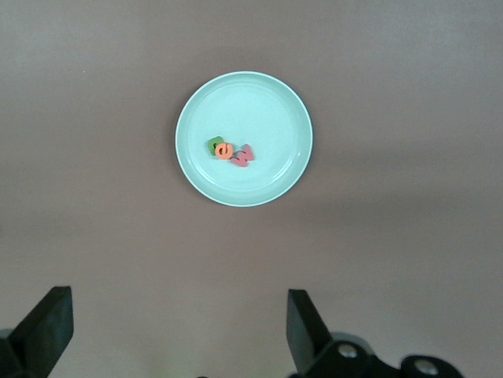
Query: What does the blue plate measure across? Report lengths in mm.
Result: 197
Query: What's the depth to the blue plate? Report lengths in mm.
Result: 534
